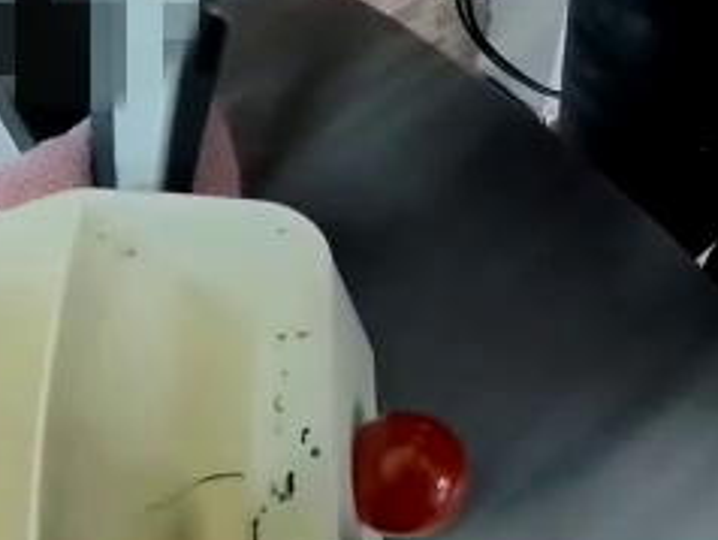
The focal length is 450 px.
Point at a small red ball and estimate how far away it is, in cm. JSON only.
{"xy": [408, 460], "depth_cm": 11.1}
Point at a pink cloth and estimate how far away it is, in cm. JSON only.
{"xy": [58, 164], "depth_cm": 10.1}
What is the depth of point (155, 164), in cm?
11.0
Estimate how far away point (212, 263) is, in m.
0.118
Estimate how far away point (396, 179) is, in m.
0.199
